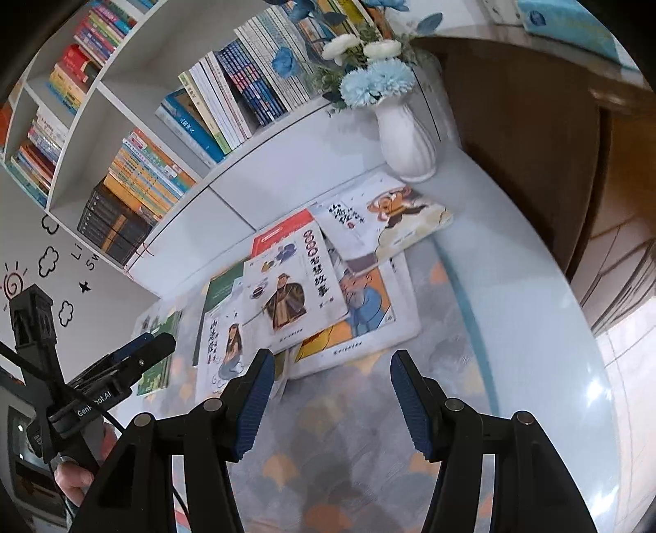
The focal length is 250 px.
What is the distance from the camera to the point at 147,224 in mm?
573

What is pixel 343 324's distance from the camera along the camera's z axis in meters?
0.300

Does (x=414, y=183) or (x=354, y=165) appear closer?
(x=414, y=183)

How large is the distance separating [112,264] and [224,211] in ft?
1.619

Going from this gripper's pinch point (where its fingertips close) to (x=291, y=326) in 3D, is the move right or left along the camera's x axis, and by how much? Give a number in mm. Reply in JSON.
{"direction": "left", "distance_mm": 49}

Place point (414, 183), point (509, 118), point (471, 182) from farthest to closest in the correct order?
point (414, 183)
point (471, 182)
point (509, 118)

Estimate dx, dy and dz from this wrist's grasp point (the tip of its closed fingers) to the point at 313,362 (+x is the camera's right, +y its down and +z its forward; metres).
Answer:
(-0.020, 0.050, 0.166)

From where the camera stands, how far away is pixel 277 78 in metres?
0.343

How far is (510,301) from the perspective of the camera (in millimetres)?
227

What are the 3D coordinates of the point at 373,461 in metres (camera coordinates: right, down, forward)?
(0.045, 0.175, 0.213)

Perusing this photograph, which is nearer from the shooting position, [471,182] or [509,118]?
[509,118]

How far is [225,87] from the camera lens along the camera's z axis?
1.129 ft

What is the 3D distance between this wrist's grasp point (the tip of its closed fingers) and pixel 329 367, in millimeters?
169

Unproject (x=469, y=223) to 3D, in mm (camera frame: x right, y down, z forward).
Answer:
(192, -90, 301)

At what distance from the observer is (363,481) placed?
0.670 ft

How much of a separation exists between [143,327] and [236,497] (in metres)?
0.783

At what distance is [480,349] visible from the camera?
0.222 metres

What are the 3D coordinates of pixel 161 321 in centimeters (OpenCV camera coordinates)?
(-53.5, 10.2, 67.4)

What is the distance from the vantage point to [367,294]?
308 millimetres

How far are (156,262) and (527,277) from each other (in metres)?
0.860

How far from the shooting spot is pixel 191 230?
1.867ft

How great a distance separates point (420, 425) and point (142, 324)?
1.045 m

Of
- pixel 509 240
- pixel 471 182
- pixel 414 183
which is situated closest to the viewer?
pixel 509 240

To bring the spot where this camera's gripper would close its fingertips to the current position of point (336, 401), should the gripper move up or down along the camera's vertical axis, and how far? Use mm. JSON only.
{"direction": "down", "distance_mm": 90}

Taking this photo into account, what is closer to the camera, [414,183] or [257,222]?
[414,183]

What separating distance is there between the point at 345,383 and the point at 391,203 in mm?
276

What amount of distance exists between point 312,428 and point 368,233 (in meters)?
0.271
